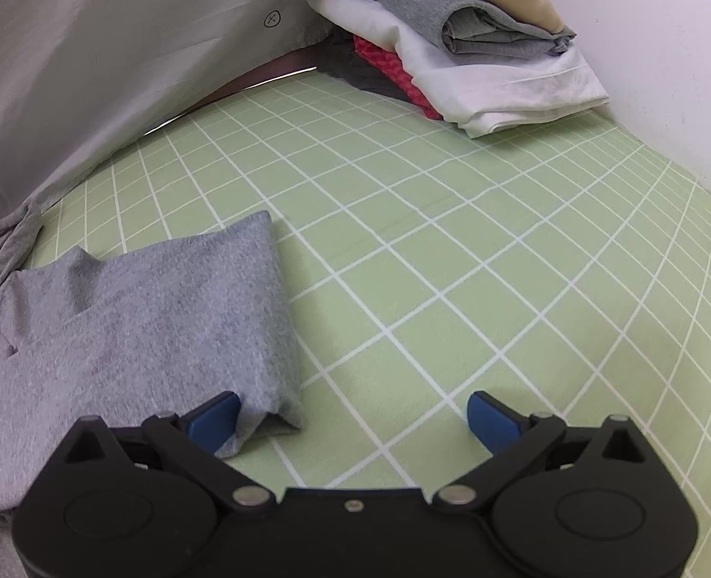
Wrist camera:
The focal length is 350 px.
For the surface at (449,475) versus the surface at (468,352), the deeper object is the surface at (468,352).
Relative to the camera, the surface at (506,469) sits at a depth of 6.0 centimetres.
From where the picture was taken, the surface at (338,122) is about 32.6 centimetres away.
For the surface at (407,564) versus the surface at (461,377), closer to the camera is the surface at (407,564).
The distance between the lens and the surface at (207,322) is 17.6 centimetres.
